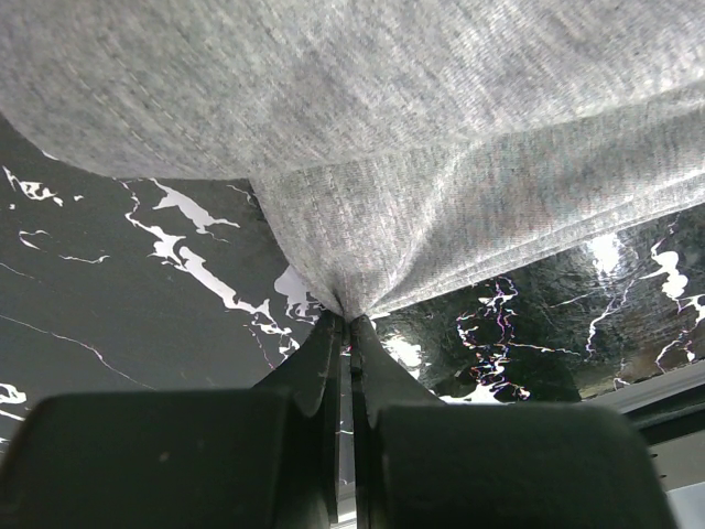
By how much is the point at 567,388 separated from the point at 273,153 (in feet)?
0.583

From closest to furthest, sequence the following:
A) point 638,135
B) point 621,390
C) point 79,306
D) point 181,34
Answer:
point 181,34
point 638,135
point 79,306
point 621,390

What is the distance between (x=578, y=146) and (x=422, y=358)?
9.7 centimetres

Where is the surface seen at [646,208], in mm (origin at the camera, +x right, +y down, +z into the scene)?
(86, -18, 125)

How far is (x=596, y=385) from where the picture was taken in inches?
7.85

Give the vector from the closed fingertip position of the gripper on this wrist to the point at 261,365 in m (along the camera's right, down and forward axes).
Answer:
(-0.034, 0.019, 0.019)

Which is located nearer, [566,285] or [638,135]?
[638,135]

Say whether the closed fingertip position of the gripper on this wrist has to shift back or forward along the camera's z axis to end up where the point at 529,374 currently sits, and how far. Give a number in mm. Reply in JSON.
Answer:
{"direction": "forward", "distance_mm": 39}

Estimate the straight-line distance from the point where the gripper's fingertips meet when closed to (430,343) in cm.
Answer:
3.8

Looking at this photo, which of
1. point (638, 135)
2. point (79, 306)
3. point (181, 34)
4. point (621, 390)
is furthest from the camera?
point (621, 390)

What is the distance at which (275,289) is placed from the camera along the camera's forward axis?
141 millimetres

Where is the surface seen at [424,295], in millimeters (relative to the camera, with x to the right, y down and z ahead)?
(23, 9, 140)

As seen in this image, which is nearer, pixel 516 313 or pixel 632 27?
pixel 632 27

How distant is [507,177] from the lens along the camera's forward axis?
116mm

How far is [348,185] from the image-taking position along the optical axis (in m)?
0.108

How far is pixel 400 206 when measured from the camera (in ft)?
0.372

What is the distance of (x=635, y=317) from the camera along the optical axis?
0.167 m

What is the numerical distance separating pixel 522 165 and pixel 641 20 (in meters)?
0.040

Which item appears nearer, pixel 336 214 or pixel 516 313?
pixel 336 214

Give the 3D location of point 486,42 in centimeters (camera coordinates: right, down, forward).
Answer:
(2.5, -4.3, 8.0)

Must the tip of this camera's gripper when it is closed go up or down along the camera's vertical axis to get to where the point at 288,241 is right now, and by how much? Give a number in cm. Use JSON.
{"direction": "up", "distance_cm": 2.7}

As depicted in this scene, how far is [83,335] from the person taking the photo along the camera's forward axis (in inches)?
5.86

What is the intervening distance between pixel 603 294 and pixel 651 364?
64mm

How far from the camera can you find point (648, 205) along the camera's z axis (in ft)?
0.408

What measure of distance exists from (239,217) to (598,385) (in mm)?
180

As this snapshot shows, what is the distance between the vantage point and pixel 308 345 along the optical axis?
0.108 m
